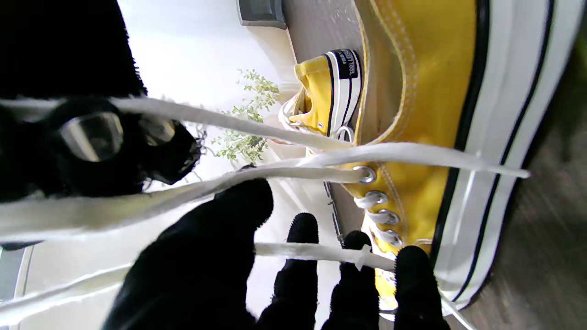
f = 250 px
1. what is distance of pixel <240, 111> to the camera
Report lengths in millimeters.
I'd estimate 548 millimeters.
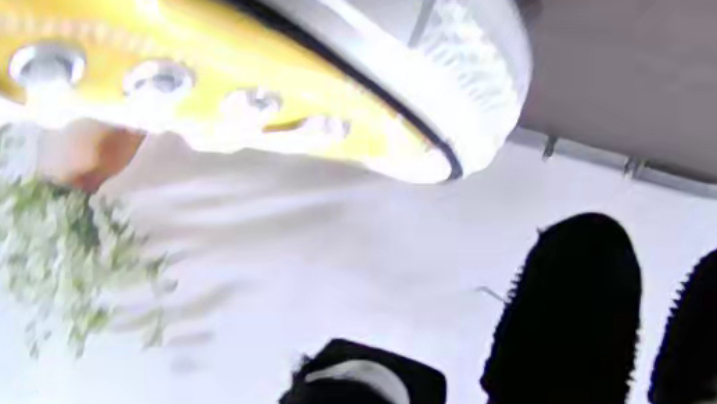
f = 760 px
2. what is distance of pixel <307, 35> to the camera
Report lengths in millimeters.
I'd estimate 119 millimeters.
